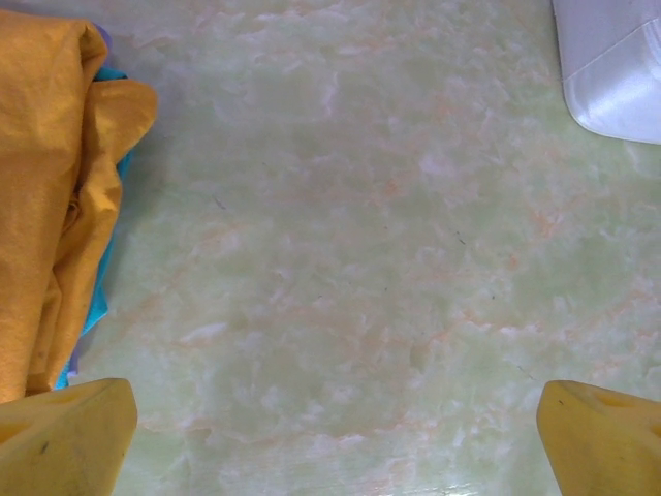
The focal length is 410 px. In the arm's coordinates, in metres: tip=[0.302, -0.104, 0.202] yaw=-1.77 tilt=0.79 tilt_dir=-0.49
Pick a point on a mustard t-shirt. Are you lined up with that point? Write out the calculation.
Mustard t-shirt: at (46, 186)
Where the gripper would land if lowered vertically: (259, 355)
Error right in the picture ≈ -0.114 m
Error up in the picture ≈ 0.081 m
Picture right, in the arm's axes = (cos(yaw), sin(yaw)) = (cos(-1.77), sin(-1.77)) = (-0.198, -0.980)
Picture up, in the arm's axes = (-sin(yaw), cos(yaw)) = (0.980, -0.198)
Move = error right × picture right + error up × picture up = -0.114 × (-0.198, -0.980) + 0.081 × (0.980, -0.198) = (0.102, 0.096) m
Goal = tip + move = (0.302, -0.104) + (0.102, 0.096) = (0.404, -0.008) m
Length of the move = √(0.102² + 0.096²) = 0.140 m
Lined up (within 0.02 m)? 0.140 ≥ 0.02, so no
